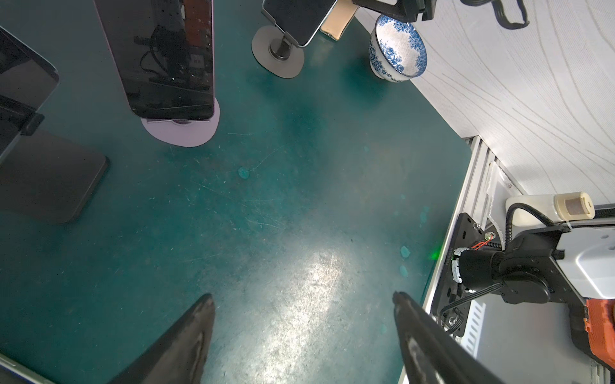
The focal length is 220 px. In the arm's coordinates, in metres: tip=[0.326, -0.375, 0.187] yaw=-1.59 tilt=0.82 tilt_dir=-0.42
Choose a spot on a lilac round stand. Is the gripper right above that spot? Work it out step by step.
Lilac round stand: pixel (191, 133)
Going straight down, the gripper lands at: (243, 272)
Error right in the picture: about -0.072 m
Error up in the picture: about 0.151 m
Picture right, in the arm's axes = (cos(yaw), sin(yaw)) = (cos(-1.59), sin(-1.59)) = (-0.019, -1.000)
Picture up, in the arm's axes = (-sin(yaw), cos(yaw)) = (1.000, -0.019)
Move = error right * picture right + error up * picture up = -0.072 * (-0.019, -1.000) + 0.151 * (1.000, -0.019) = (0.152, 0.069) m
Goal = tip + move = (0.326, -0.375) + (0.152, 0.069) = (0.478, -0.306) m
Distance to move = sqrt(0.152^2 + 0.069^2) = 0.167 m
Lined up (within 0.02 m)? 0.167 >= 0.02, so no
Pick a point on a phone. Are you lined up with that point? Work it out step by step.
Phone: pixel (159, 34)
Going straight down, the gripper lands at: (243, 272)
Error right in the picture: about -0.088 m
Error up in the picture: about 0.166 m
Picture right, in the arm's axes = (cos(yaw), sin(yaw)) = (cos(-1.59), sin(-1.59)) = (-0.019, -1.000)
Picture up, in the arm's axes = (-sin(yaw), cos(yaw)) = (1.000, -0.019)
Move = error right * picture right + error up * picture up = -0.088 * (-0.019, -1.000) + 0.166 * (1.000, -0.019) = (0.168, 0.085) m
Goal = tip + move = (0.326, -0.375) + (0.168, 0.085) = (0.494, -0.290) m
Distance to move = sqrt(0.168^2 + 0.085^2) = 0.188 m
Lined up (within 0.02 m)? 0.188 >= 0.02, so no
